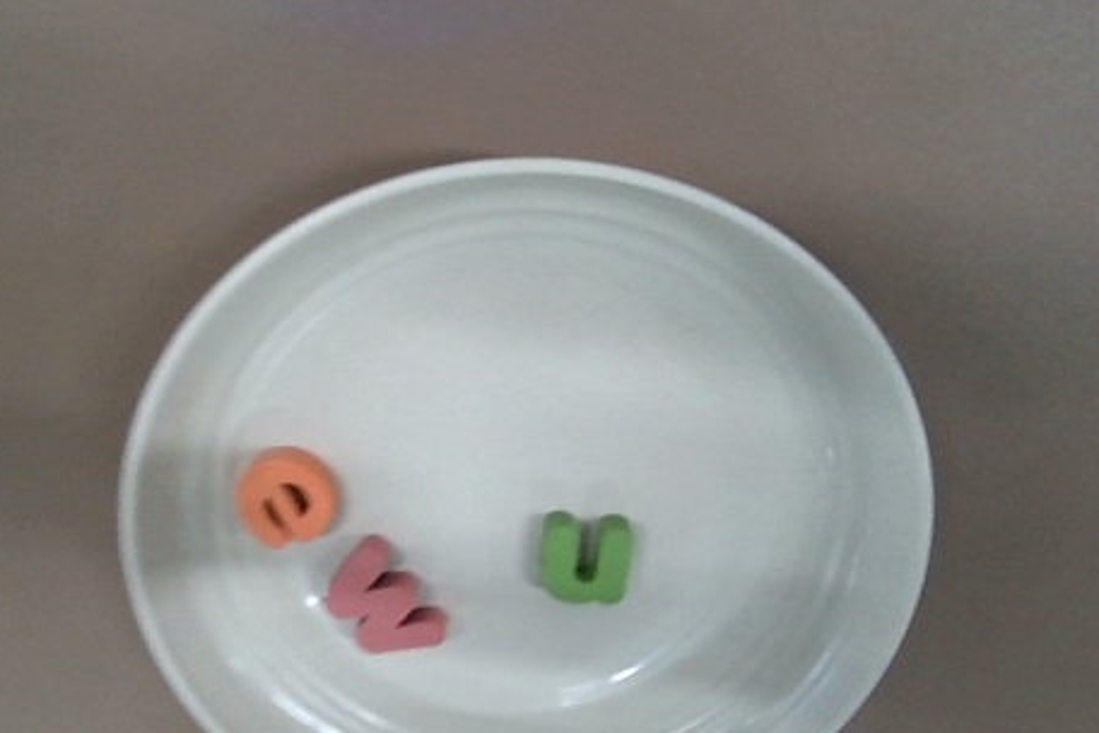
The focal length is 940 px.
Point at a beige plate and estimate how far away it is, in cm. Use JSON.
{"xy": [526, 288], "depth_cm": 22.2}
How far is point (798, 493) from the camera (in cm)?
24.1
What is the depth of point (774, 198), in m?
0.218
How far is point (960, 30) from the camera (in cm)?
20.1
